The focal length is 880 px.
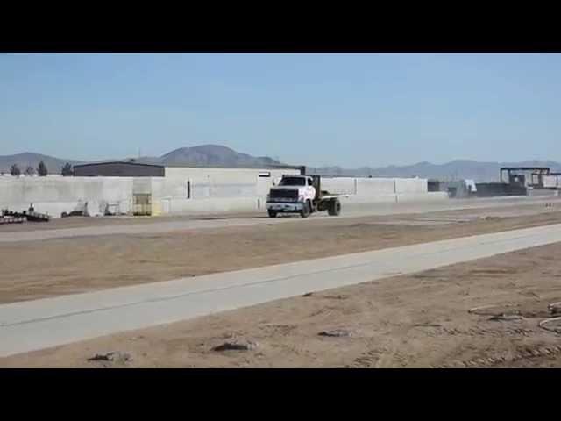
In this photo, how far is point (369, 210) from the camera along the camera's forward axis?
6700 centimetres

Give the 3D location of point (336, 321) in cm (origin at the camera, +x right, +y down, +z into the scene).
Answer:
(91, 181, 1438)

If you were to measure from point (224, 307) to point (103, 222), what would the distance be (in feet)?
110

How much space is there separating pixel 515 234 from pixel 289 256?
13.5 meters

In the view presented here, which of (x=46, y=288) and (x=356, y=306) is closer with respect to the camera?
(x=356, y=306)

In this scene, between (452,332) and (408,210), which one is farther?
(408,210)

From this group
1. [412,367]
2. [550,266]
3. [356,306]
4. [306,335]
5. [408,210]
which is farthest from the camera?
[408,210]

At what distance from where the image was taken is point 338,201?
5900 cm

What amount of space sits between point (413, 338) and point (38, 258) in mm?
16378

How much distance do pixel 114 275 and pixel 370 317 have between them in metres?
8.61

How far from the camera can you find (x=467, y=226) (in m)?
42.7

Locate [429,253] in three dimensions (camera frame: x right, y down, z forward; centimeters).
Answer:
(456, 130, 2706)

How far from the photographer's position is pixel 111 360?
11.0 m

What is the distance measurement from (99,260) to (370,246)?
9387mm

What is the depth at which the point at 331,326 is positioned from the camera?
13852 mm

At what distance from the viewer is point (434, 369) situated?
10.2 m

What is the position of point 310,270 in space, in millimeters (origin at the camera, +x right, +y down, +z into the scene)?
(757, 1503, 22078)

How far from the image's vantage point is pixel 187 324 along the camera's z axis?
13.9 m

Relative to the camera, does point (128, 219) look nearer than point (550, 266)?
No

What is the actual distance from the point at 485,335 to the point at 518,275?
8.71 meters

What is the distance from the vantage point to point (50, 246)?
3070cm

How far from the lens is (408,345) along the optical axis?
12312mm

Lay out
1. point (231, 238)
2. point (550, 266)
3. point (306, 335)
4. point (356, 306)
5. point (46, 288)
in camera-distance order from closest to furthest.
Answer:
point (306, 335) < point (356, 306) < point (46, 288) < point (550, 266) < point (231, 238)
